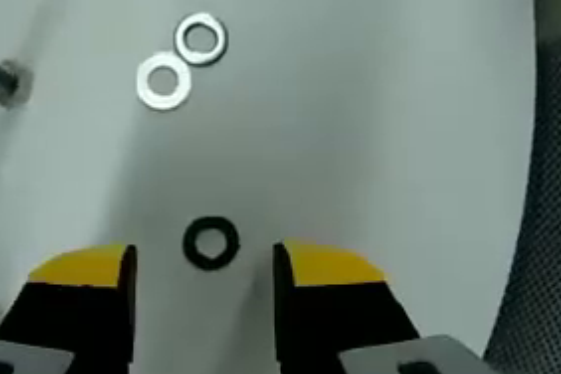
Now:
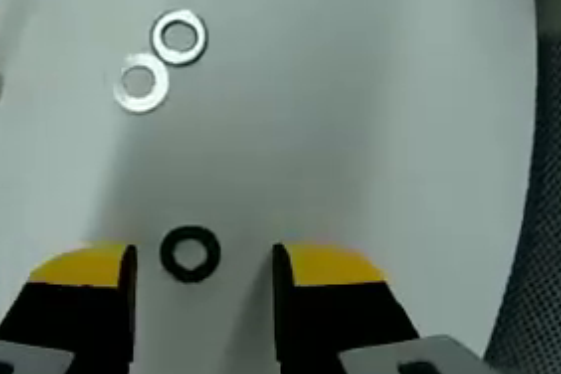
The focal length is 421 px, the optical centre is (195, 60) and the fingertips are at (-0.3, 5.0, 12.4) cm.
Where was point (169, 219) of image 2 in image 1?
[191, 210]
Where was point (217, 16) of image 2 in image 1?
[237, 20]
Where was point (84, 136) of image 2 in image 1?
[107, 133]
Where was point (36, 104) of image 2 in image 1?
[64, 102]
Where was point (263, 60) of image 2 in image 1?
[278, 62]
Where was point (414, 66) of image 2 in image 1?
[418, 68]
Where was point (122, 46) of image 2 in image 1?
[146, 48]
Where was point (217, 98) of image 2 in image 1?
[235, 97]
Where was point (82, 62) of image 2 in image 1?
[108, 62]
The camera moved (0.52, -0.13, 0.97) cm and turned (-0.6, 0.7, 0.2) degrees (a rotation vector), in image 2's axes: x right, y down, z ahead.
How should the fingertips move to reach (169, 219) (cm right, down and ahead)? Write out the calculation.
In image 1: (191, 210)
Lens distortion: too large to triangulate
Depth by eye ≈ 13.0 cm
Right of the camera ≈ -0.8 cm
Down from the camera ≈ 5.2 cm
Offset = (right, down, depth) - fingertips = (-0.8, 5.2, 13.0) - (-0.3, 5.0, 12.4) = (-0.5, 0.2, 0.6) cm
Would the fingertips close on that exact spot? maybe
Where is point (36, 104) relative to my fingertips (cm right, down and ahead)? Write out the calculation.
In image 1: (64, 102)
Lens distortion: too large to triangulate
Depth by eye ≈ 13.7 cm
Right of the camera ≈ -5.4 cm
Down from the camera ≈ 1.5 cm
Offset = (right, down, depth) - fingertips = (-5.4, 1.5, 13.7) - (-0.3, 5.0, 12.4) = (-5.1, -3.5, 1.3) cm
Would the fingertips close on that exact spot? no
